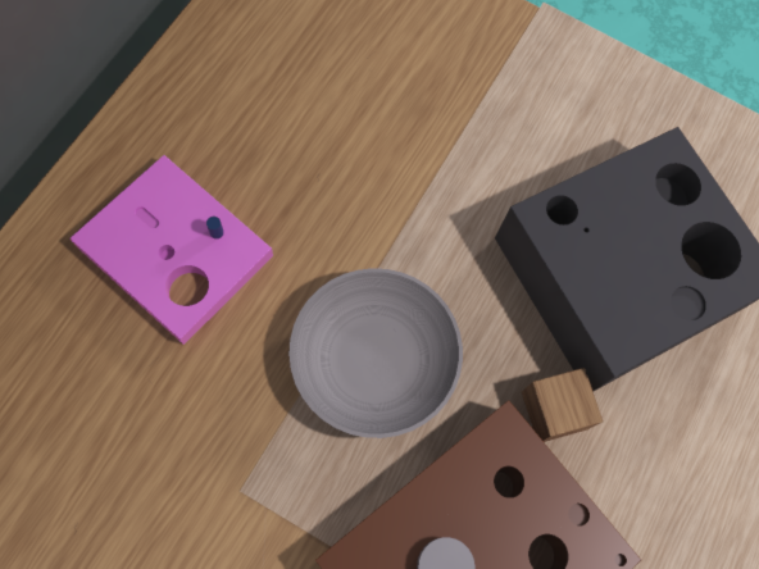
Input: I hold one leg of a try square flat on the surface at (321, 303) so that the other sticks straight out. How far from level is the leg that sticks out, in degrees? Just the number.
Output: 36
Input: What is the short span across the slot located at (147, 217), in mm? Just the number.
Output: 9
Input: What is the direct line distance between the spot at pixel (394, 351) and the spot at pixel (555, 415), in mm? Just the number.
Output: 133
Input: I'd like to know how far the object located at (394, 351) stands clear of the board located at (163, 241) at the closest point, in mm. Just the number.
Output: 55
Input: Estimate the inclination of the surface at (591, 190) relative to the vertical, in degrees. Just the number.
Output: 90
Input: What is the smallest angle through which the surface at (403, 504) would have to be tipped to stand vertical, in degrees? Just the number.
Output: 90
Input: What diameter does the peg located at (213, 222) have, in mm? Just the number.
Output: 11
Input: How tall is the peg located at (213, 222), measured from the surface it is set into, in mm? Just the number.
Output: 20
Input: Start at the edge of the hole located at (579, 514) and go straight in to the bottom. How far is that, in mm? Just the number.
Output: 5
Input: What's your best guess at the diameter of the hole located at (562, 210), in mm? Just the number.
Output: 25
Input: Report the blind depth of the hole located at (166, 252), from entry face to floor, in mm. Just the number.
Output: 10
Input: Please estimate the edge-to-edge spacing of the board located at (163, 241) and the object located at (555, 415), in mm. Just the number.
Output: 226
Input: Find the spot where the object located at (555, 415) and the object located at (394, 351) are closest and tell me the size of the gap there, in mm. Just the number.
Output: 53
